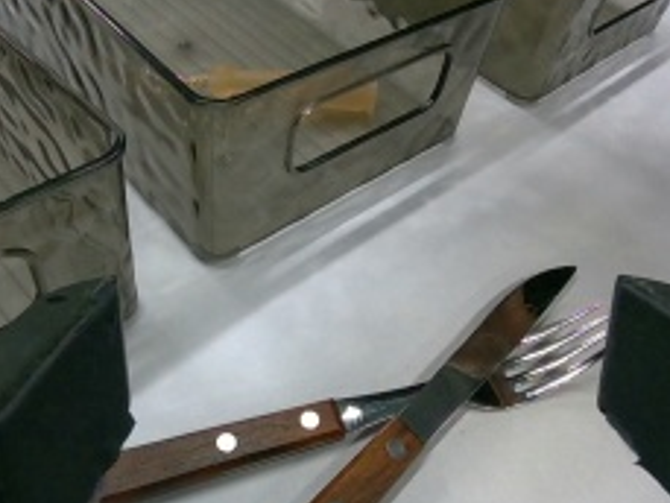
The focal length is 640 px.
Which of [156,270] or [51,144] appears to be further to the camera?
[156,270]

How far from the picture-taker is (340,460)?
19.8cm

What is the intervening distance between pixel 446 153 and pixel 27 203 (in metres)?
0.20

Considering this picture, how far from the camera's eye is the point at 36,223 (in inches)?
6.27

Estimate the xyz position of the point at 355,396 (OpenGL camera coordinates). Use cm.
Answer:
(0.7, -4.9, -21.4)

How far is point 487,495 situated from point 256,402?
7.9 centimetres

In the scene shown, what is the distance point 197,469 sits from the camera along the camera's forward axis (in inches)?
7.15

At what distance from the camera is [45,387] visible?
2.76 inches

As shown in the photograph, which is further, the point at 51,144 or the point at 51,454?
the point at 51,144

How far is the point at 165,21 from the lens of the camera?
0.34m

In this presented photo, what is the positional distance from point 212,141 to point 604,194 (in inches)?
7.68

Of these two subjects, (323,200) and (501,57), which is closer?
(323,200)

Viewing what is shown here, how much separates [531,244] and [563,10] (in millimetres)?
116

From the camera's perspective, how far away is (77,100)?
7.04 inches

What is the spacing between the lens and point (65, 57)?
0.25 metres

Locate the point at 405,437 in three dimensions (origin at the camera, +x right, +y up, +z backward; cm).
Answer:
(2.2, -5.8, -19.7)

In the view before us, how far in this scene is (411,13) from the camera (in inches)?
11.90

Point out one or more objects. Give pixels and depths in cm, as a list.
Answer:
- fork (355,422): 20.3 cm
- knife (399,443): 19.4 cm
